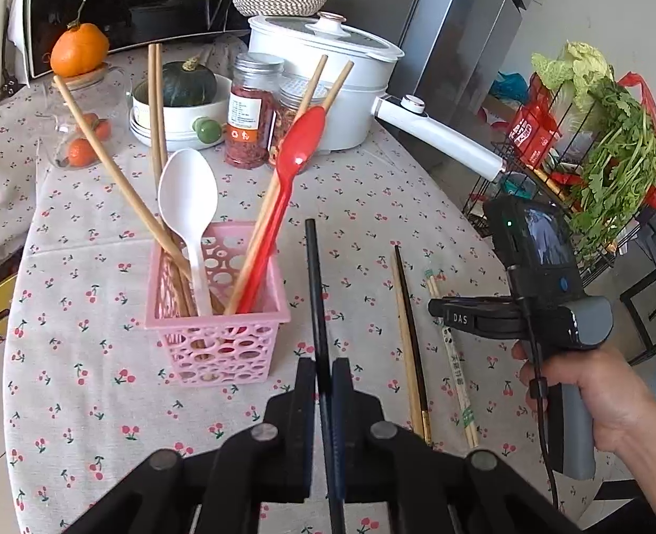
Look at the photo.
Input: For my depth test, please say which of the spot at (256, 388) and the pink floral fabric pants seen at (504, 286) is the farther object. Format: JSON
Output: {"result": null}
Input: Give the pixel coordinates of a black chopstick. Format: JSON
Output: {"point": [314, 281]}
Input: How far is the spot at (581, 200) from the spot at (469, 295), in m? Format: JSON
Output: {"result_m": 0.206}
Input: Between the red spoon seen at (303, 138) and the spot at (395, 489), which is further from where the shot was taken? Format: JSON
Output: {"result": "red spoon seen at (303, 138)"}
